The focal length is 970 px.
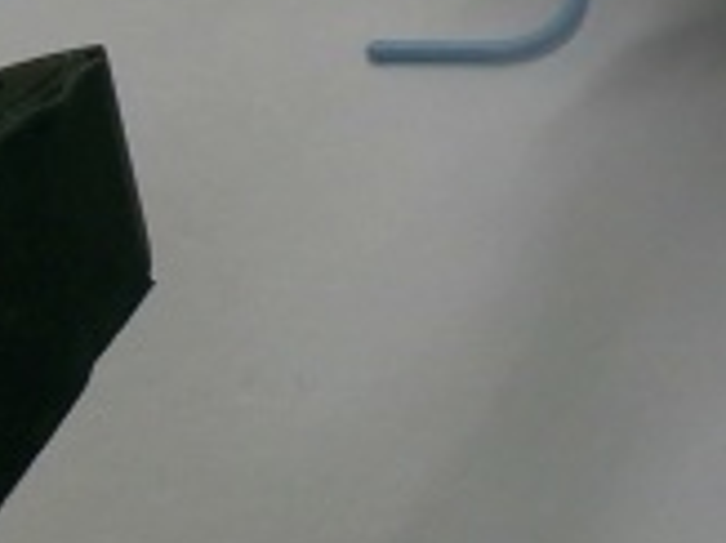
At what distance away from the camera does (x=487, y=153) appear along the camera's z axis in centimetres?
20.6

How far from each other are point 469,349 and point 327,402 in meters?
0.027

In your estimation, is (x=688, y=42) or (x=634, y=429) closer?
(x=634, y=429)

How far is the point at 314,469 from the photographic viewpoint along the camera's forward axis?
0.569 feet

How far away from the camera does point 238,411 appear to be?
0.179 metres

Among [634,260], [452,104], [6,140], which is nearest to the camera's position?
[6,140]

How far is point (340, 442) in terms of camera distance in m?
0.175

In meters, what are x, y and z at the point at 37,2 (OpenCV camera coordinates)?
(-0.072, -0.061, 0.231)

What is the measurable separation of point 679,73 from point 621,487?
10.1 cm

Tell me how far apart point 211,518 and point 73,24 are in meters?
0.118

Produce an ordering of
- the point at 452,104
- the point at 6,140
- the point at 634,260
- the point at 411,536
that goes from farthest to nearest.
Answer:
the point at 452,104 → the point at 634,260 → the point at 411,536 → the point at 6,140

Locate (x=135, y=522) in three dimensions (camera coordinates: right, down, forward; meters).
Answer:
(-0.035, 0.040, 0.171)

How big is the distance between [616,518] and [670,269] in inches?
2.06

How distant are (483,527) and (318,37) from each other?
0.116 m

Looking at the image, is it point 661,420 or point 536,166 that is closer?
point 661,420

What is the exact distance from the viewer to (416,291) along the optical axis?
19.0 centimetres

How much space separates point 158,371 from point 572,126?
9.8 centimetres

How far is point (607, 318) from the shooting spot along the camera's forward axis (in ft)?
0.606

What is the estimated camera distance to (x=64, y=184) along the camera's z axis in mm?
83

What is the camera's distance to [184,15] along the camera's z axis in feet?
0.749

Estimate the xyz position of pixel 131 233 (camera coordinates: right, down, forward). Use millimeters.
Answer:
(-20, -4, 92)

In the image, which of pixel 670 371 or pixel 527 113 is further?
pixel 527 113

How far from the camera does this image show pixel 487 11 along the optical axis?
0.227 meters
